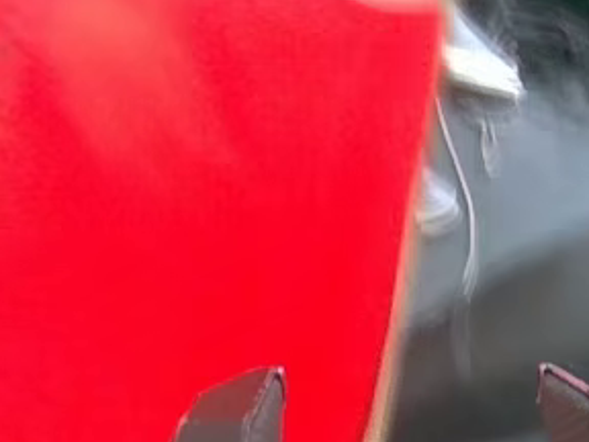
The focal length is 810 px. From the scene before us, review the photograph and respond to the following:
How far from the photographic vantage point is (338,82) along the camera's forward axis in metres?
0.217

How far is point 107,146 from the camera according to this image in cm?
18.3

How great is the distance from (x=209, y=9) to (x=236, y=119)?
0.047 meters

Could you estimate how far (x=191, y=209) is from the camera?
0.582 ft

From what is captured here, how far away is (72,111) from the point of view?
0.190 meters

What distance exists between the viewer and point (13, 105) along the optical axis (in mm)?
189

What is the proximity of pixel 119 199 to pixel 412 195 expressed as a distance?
0.070m

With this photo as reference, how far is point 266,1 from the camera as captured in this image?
0.235 metres

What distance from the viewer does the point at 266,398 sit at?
8.4cm

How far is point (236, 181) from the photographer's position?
0.617 feet

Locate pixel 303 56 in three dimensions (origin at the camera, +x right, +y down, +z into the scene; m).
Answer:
(0.003, -0.043, 0.222)

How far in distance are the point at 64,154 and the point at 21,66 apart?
33 mm

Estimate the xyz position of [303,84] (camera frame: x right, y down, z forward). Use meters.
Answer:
(0.002, -0.035, 0.215)

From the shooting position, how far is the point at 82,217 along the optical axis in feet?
0.551

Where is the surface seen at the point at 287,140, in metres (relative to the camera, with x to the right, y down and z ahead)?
(-0.002, -0.019, 0.202)
